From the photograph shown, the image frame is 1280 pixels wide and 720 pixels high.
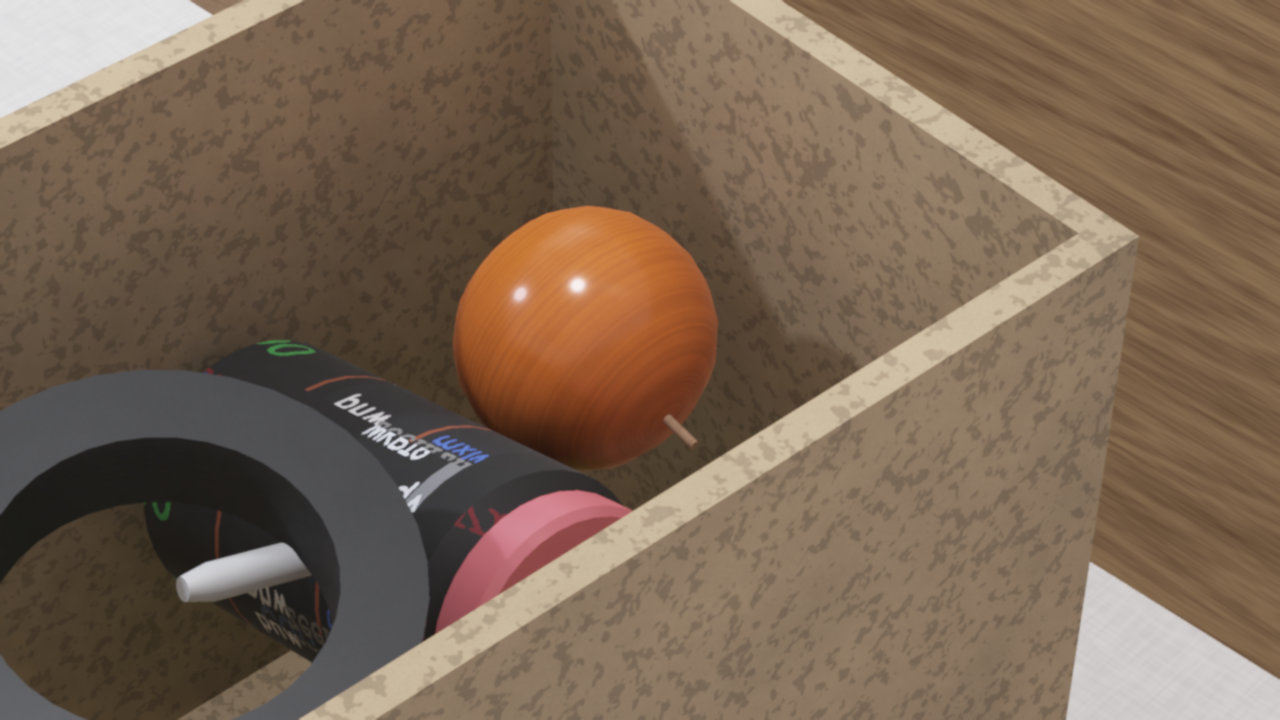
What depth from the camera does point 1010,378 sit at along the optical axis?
0.71 m

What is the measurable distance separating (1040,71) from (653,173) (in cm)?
47.7

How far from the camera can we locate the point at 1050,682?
812 mm

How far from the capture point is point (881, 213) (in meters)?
0.78

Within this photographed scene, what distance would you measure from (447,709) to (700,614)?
7.0 cm

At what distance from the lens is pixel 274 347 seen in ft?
2.69

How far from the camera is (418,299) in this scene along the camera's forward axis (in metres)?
0.87

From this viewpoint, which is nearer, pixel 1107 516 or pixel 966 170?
pixel 966 170

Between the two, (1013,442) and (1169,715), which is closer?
(1013,442)

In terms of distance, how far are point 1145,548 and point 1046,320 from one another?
0.70 metres

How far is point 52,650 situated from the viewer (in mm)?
846

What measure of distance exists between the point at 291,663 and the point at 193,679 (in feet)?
0.11

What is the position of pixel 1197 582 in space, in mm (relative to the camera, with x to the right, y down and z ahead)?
(237, 95, 1383)

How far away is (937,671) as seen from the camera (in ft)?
2.51

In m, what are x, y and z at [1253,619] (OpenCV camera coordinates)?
(0.259, 0.109, 1.370)

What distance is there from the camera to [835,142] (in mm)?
777
